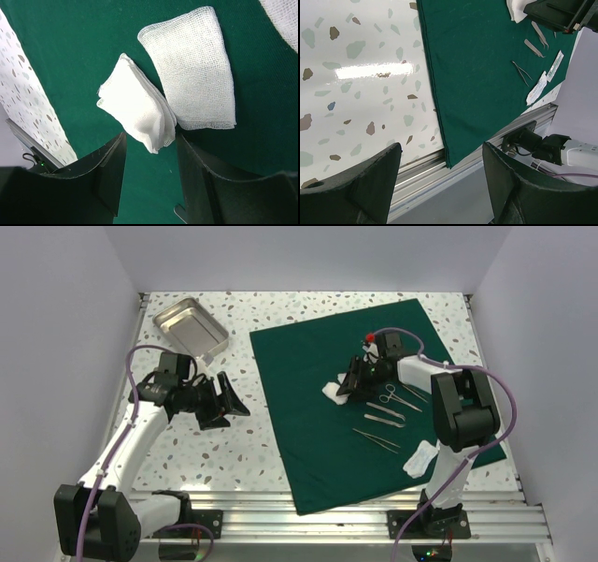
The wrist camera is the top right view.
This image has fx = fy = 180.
**Question:** The aluminium rail at (x=464, y=167) is how far from the camera?
**Answer:** Looks like 46.0 cm.

**Question:** The point at (x=491, y=211) is how far from the camera?
**Answer:** Looks like 76.0 cm.

**Question:** The point at (x=454, y=87) is how far from the camera?
**Answer:** Looks like 31.7 cm.

**Question:** The point at (x=376, y=133) is how far from the camera?
**Answer:** Looks like 25.8 cm.

**Question:** The point at (x=453, y=194) is how far from the camera?
**Answer:** Looks like 48.0 cm.

